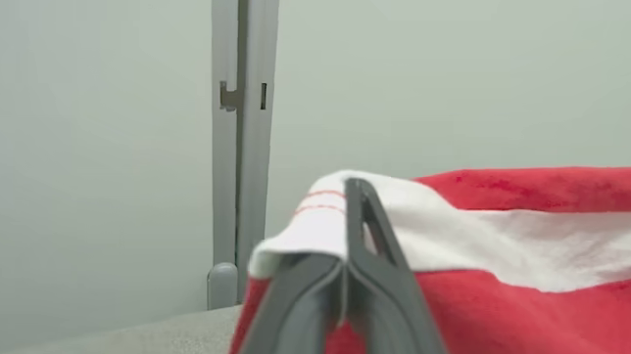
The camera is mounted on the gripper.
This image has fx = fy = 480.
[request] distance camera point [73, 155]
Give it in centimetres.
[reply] That's 56.2 centimetres.
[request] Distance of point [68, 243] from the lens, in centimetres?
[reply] That's 59.6 centimetres.
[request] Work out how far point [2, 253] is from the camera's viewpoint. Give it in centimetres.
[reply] About 56.8 centimetres.
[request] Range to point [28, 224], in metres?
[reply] It's about 0.568 metres away.
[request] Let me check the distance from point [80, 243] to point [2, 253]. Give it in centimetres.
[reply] Around 8.5 centimetres.
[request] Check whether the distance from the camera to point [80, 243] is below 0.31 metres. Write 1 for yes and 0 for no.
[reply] 0
